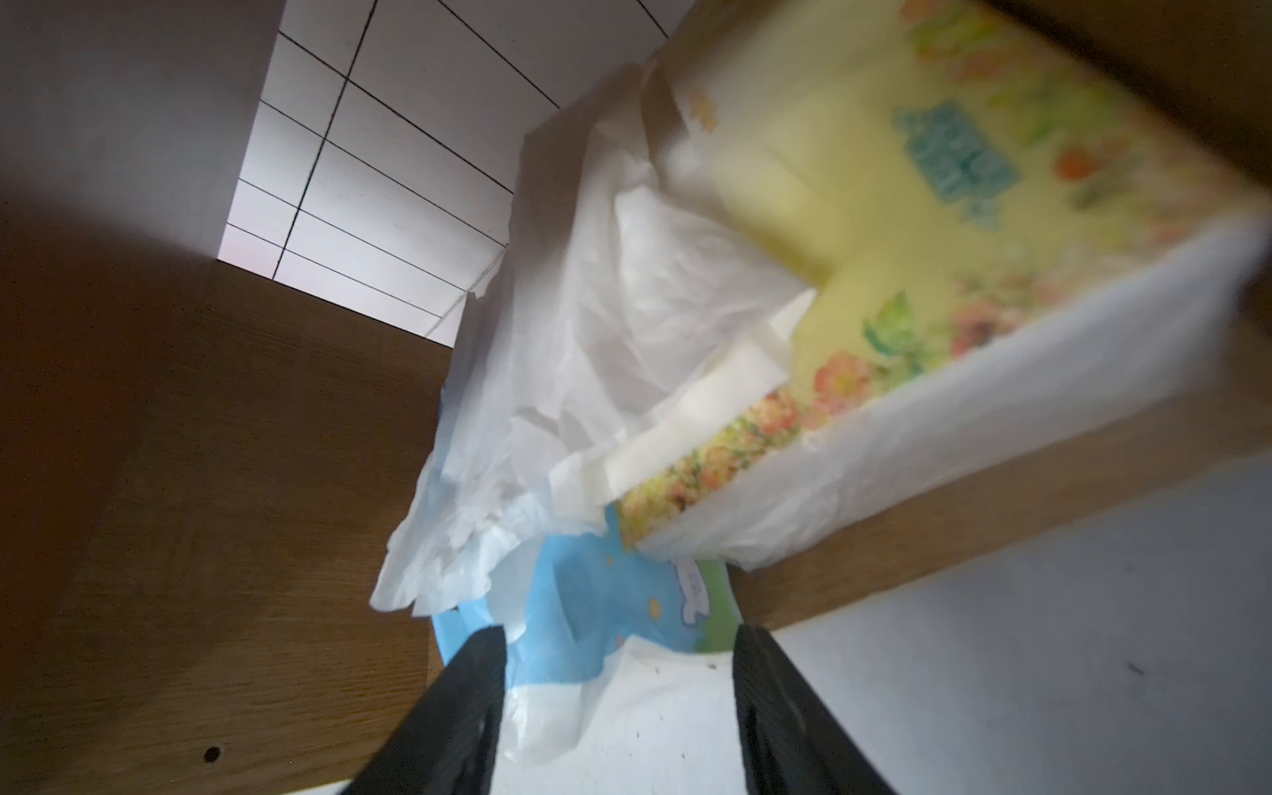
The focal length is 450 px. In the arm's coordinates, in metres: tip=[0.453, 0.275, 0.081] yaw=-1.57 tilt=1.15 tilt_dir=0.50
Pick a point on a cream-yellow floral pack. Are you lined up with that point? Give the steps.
Cream-yellow floral pack: at (894, 241)
Spot straight below the gripper: (626, 651)
Offset right in the image ≈ 0.070 m
Offset up in the image ≈ 0.046 m
Image right, in the arm's axes = (cos(yaw), sin(yaw)) = (cos(-1.57), sin(-1.57)) = (0.001, -1.000)
Image up, in the arm's axes = (-sin(yaw), cos(yaw)) = (1.000, 0.001)
Move = offset right × image right + offset up × image up = 0.070 × (0.001, -1.000) + 0.046 × (1.000, 0.001) = (0.046, -0.070) m
Goal = tip + move = (0.453, 0.275) + (0.046, -0.070) = (0.499, 0.205) m
Length of the move = √(0.046² + (-0.070)²) = 0.084 m
Lined up (within 0.02 m)? 0.084 ≥ 0.02, so no
